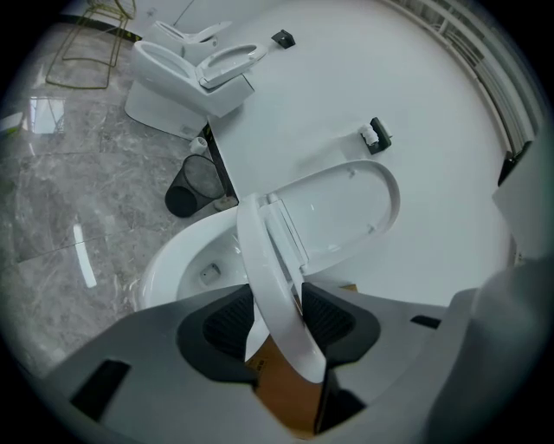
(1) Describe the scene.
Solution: A wide-angle view shows a gripper with black fingers at a white toilet, with a white seat or lid piece between the fingers. A dark bin stands beside the toilet on a shiny grey tiled floor, and a black holder is mounted on the white wall. More white toilet fixtures and a gold metal frame are in the background.
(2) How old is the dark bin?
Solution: Can't tell from the photo.
(3) Quick one: depth of the bowl near (187, 259)? Measure in millimeters. Reply in plain English.
Solution: Measured from the camera, the bowl near (187, 259) is 212 mm away.
